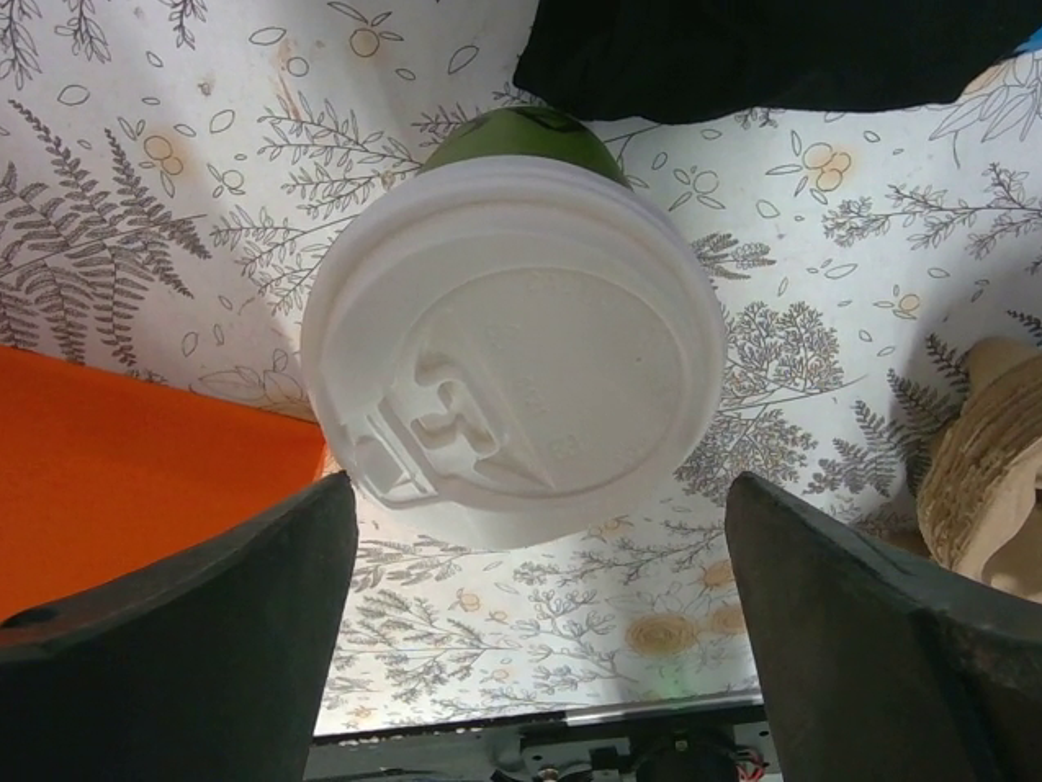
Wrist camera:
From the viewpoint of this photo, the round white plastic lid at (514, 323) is 13.4 cm away.
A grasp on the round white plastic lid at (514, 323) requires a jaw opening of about 8.4 cm.
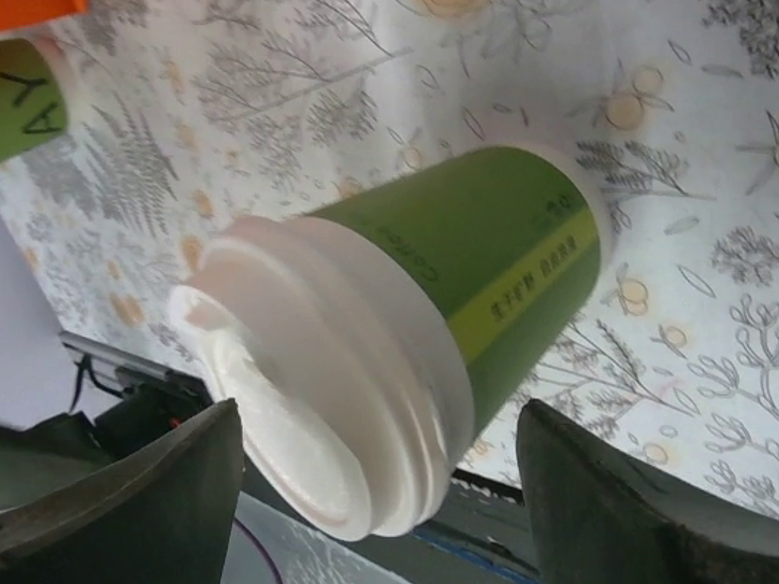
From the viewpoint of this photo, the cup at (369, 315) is 13.1 cm away.
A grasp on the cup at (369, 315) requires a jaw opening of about 7.2 cm.
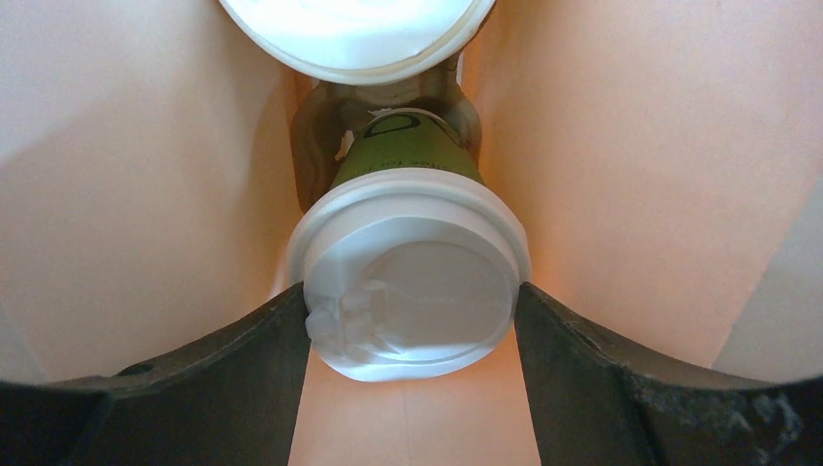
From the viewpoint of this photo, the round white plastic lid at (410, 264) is 12.7 cm away.
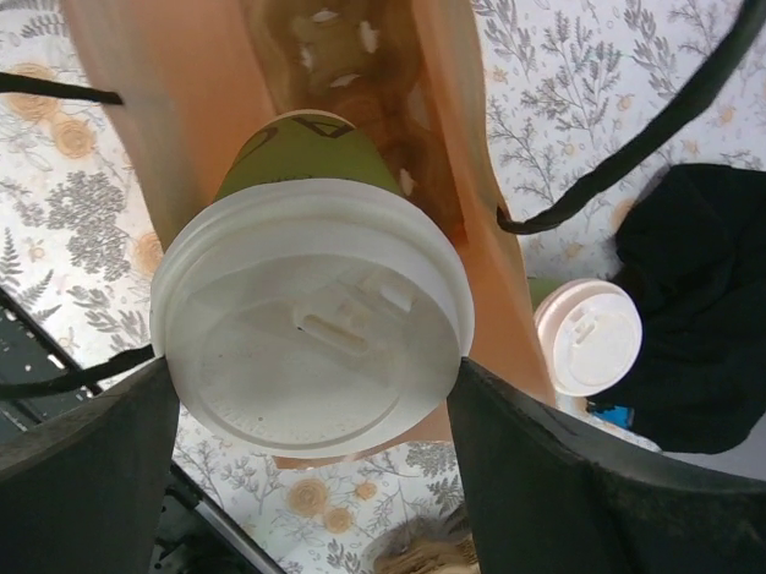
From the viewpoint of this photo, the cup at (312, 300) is 12.6 cm away.
